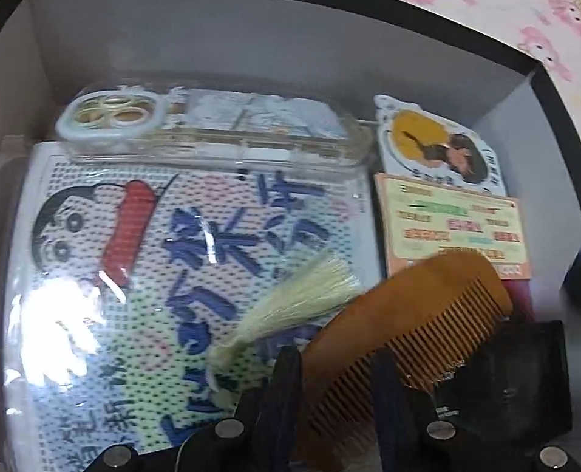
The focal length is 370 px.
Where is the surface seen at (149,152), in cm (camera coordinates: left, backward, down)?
(5.9, -14.7, -3.5)

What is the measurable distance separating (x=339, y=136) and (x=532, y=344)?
0.486ft

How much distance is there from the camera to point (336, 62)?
0.597 ft

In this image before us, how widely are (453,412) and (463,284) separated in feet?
0.195

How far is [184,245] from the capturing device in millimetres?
143

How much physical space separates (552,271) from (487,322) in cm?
7.3

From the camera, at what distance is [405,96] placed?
0.674ft

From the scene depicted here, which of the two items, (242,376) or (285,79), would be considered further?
(285,79)

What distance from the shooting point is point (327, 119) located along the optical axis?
185 millimetres

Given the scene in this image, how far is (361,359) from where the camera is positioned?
0.127 metres

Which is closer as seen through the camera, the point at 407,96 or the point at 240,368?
the point at 240,368

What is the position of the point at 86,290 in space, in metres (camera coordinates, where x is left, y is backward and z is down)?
(0.078, -0.125, 0.019)

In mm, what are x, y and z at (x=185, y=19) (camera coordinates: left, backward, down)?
(51, -149, -101)

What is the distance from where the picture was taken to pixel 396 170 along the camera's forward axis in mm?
179

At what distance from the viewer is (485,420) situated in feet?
0.473

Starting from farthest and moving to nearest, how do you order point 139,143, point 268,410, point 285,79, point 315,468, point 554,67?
point 554,67 → point 285,79 → point 139,143 → point 315,468 → point 268,410

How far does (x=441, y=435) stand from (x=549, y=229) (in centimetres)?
16.6

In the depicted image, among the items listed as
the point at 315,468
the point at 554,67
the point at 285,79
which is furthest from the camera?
the point at 554,67

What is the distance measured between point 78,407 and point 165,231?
0.250ft

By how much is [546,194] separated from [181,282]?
199 mm

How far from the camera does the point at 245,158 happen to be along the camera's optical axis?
0.159 m

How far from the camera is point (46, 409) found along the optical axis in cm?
10.7
